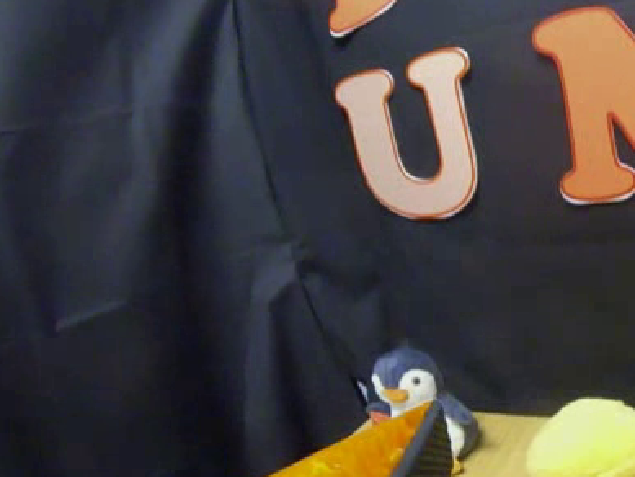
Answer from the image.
Of point (484, 342) and the small penguin plush at (412, 389), the camera is farther from point (484, 342).
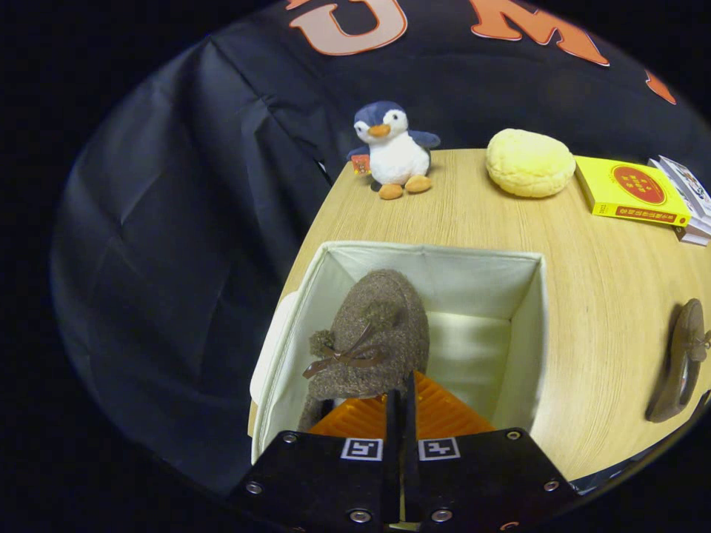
Of point (561, 321) and point (563, 383), the camera is farther from point (561, 321).
